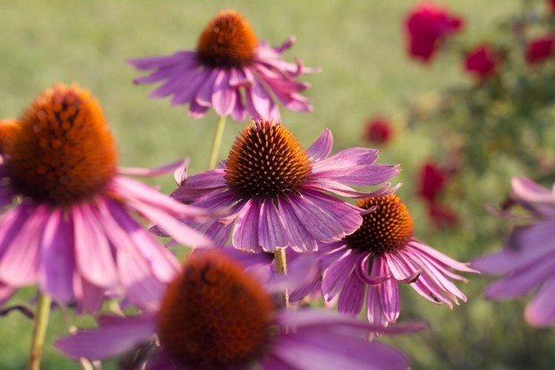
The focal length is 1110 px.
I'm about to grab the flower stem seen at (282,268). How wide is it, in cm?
0.4 cm
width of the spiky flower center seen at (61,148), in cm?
3.4 cm
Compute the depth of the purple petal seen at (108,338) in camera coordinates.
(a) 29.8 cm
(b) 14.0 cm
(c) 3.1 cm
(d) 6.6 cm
a
